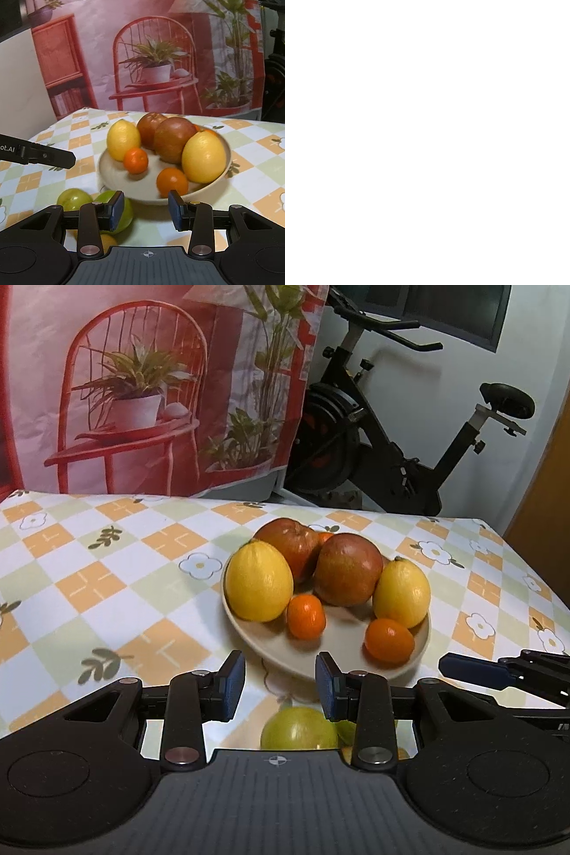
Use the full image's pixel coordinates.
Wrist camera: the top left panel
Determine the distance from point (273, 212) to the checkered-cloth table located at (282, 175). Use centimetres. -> 7.4 centimetres
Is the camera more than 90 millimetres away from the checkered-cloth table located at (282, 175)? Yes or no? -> Yes
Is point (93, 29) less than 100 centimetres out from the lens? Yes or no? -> Yes
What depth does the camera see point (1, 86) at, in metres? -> 0.961 metres
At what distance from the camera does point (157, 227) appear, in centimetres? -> 19.7 centimetres
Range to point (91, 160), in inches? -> 13.6 inches
